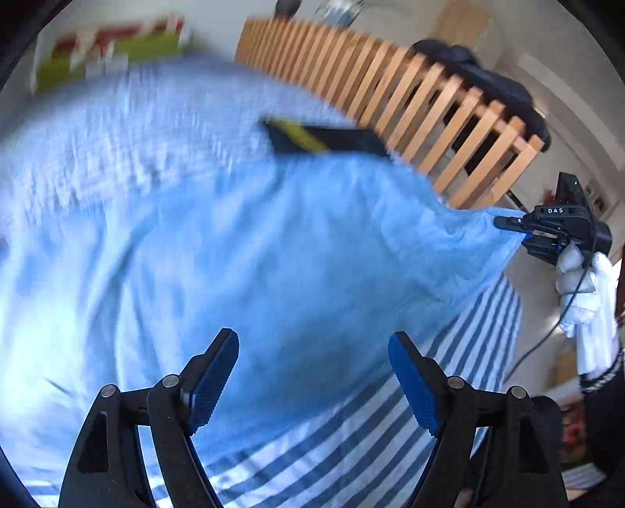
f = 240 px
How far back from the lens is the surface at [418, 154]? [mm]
502 mm
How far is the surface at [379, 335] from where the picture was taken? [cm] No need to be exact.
18 cm
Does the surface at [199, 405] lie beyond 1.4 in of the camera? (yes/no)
yes
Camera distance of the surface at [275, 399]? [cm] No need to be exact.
13 cm
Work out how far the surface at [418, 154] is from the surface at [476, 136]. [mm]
159 mm
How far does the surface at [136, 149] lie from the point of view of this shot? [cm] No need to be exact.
21 cm
